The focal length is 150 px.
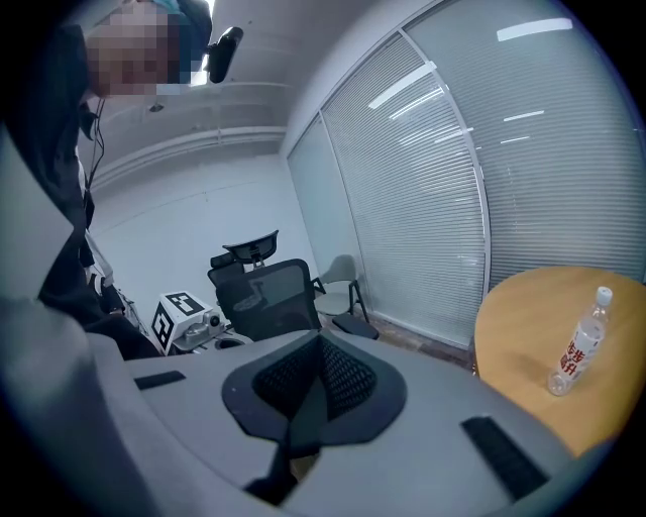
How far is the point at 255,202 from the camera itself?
80.99 inches

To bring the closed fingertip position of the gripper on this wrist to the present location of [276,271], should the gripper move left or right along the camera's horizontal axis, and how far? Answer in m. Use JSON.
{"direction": "left", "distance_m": 0.217}

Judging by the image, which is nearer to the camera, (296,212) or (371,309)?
(371,309)

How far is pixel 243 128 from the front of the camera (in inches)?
67.98

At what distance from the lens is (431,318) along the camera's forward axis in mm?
1058

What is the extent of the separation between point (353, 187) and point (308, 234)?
120.4cm

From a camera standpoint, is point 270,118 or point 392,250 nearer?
point 392,250

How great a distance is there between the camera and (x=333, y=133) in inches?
41.97

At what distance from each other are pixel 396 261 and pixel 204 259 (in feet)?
7.565

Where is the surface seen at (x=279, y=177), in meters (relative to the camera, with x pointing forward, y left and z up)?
(2.168, 0.701, 1.204)

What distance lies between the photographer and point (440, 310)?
96.4 centimetres

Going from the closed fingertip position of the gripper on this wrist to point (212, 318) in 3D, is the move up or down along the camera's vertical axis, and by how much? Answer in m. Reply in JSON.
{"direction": "down", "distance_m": 0.043}

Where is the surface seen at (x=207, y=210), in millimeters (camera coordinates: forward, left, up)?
(1743, 1590, 606)

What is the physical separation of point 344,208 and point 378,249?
48.6 cm

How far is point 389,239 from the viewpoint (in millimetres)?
1131

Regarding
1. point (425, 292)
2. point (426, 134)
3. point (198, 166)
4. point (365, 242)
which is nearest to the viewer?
point (426, 134)

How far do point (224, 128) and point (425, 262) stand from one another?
295.5 cm

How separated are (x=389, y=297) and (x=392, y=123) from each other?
1.388 meters

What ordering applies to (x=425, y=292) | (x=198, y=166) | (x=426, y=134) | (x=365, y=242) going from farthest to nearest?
1. (x=198, y=166)
2. (x=365, y=242)
3. (x=425, y=292)
4. (x=426, y=134)

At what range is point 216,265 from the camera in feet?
4.558

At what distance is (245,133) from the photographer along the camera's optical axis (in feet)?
5.853

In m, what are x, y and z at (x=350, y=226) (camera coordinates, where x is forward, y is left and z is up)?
(1.422, -0.248, 0.269)

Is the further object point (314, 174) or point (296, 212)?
point (296, 212)

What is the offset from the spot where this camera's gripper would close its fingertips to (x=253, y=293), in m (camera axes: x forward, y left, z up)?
(0.540, 0.313, -0.120)

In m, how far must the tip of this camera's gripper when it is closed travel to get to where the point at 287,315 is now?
0.657

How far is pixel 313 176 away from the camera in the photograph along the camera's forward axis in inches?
61.00

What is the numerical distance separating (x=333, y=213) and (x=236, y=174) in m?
1.568
